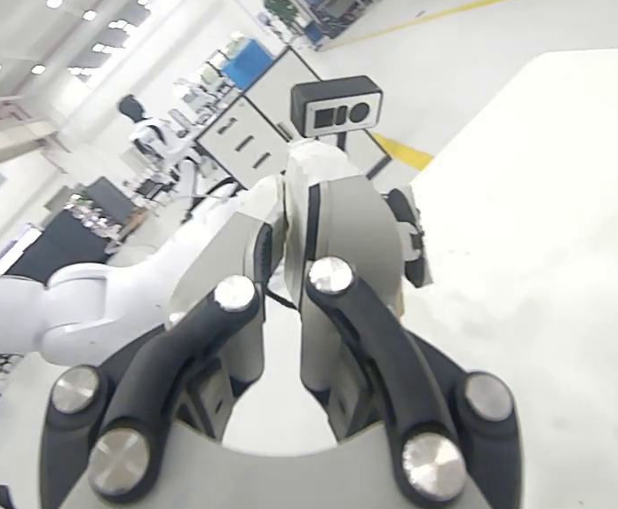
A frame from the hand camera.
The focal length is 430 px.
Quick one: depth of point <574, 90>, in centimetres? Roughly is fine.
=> 57
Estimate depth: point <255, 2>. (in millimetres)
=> 5810
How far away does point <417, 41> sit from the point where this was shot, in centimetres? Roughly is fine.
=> 394
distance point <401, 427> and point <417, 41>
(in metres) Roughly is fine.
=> 4.54
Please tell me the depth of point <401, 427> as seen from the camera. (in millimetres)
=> 70
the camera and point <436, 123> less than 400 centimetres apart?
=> Yes
